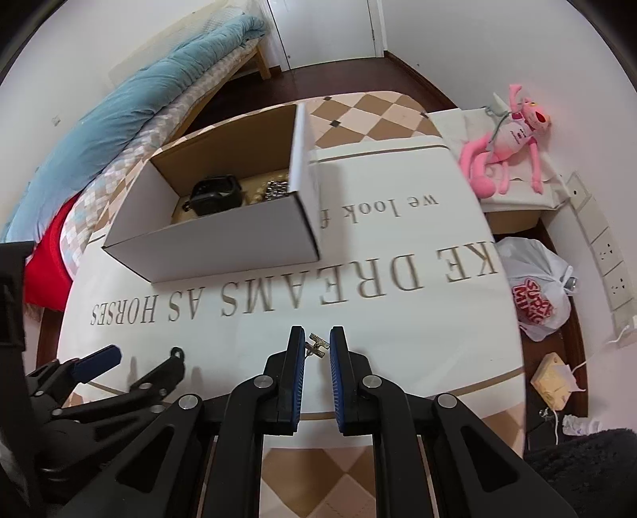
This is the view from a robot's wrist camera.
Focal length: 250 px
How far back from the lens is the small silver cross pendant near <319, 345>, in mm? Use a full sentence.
From where the picture was taken, the small silver cross pendant near <319, 345> is about 125mm away.
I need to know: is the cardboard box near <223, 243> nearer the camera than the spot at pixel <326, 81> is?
Yep.
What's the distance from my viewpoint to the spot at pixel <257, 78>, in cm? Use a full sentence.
The z-distance from the camera to the spot at pixel <257, 78> is 169.9cm.
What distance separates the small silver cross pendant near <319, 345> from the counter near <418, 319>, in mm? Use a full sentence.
A string stretched from the small silver cross pendant near <319, 345> to the counter near <418, 319> would measure 70mm.
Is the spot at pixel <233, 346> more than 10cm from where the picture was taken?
Yep.
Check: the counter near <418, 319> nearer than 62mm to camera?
Nope.
